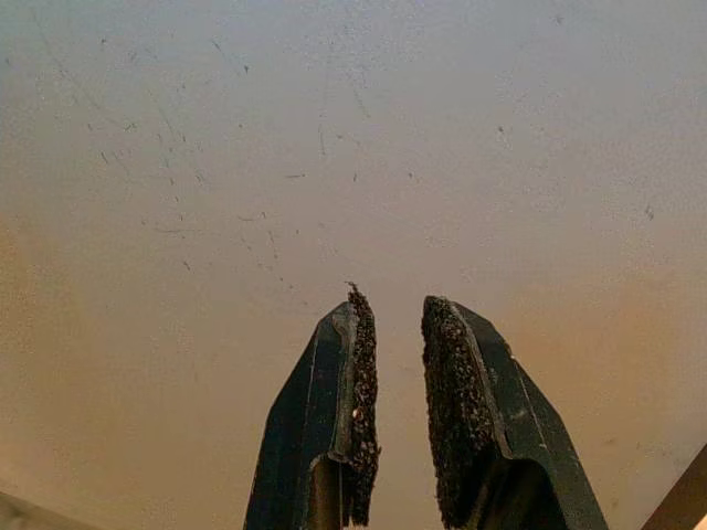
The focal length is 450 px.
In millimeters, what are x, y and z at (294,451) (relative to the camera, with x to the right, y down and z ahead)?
(-9, 30, 72)

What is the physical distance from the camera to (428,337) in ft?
0.36

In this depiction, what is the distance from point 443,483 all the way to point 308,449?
0.03m

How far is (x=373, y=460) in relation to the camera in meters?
0.08

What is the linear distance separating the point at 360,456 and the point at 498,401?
2.5cm

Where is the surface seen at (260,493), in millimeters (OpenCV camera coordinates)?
(-14, 37, 71)

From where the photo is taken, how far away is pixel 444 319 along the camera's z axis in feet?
0.33

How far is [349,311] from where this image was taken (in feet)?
0.33

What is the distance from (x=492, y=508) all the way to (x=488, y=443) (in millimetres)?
14

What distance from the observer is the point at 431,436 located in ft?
0.35

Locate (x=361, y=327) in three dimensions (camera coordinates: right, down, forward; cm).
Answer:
(0.2, 1.4, 9.4)

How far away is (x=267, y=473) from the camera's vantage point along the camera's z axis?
0.07m

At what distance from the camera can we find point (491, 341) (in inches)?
3.55

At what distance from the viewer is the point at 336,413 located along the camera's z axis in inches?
2.96

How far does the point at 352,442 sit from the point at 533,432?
0.03 metres

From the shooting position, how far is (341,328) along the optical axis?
93mm
